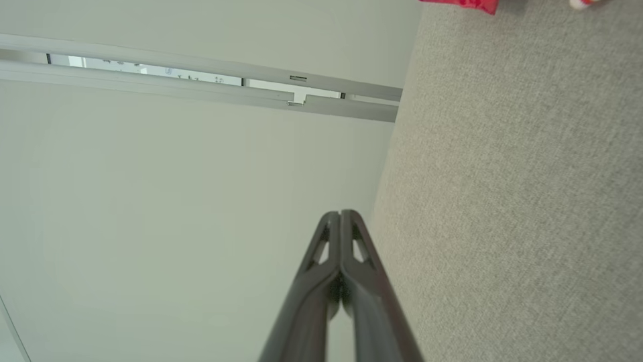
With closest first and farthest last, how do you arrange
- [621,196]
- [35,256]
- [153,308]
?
[621,196]
[35,256]
[153,308]

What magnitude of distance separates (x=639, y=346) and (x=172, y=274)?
936 millimetres

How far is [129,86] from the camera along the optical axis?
25.35 inches

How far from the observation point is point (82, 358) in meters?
0.983

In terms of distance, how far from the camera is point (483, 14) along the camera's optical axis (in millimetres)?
236

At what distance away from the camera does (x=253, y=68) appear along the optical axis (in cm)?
67.7

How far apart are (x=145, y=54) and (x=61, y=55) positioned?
0.157 meters

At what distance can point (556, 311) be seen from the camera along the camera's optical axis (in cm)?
15.2

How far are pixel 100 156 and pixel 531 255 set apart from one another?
801 mm

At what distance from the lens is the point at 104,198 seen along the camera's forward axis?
0.758 metres

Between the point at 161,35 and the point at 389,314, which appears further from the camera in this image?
the point at 161,35

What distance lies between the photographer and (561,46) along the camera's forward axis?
0.540ft

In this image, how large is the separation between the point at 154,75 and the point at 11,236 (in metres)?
0.545

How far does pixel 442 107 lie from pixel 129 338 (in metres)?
1.100

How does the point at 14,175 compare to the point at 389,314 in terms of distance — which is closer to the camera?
the point at 389,314

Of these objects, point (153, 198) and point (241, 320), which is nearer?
point (153, 198)

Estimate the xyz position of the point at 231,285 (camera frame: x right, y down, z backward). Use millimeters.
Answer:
(-249, 289, -912)

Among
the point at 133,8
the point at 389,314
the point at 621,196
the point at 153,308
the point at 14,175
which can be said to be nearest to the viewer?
the point at 389,314

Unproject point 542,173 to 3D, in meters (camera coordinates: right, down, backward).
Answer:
(0.115, -0.004, -0.168)

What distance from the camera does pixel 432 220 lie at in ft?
0.896

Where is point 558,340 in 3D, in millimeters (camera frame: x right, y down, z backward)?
(113, 76, -150)

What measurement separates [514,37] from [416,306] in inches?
8.62

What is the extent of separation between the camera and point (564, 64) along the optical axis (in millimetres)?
162
